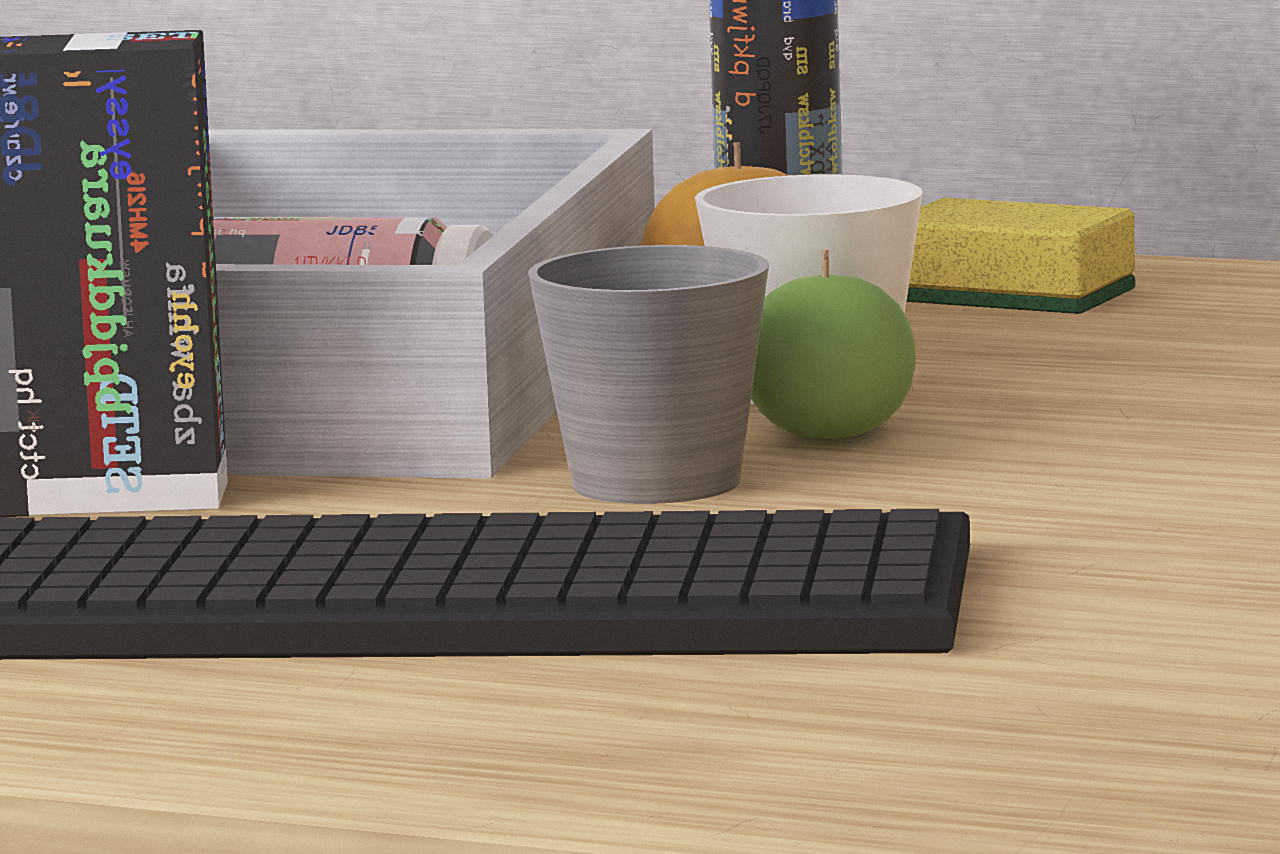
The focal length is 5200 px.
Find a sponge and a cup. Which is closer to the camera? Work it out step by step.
Sponge: pixel (1021, 255), depth ≈ 210.4 cm
Cup: pixel (652, 366), depth ≈ 178.6 cm
Depths: 178.6 < 210.4
Closer: cup
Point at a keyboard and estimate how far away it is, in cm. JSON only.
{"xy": [482, 584], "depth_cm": 163.9}
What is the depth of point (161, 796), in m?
1.481
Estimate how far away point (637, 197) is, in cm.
209.5
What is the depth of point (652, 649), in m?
1.609
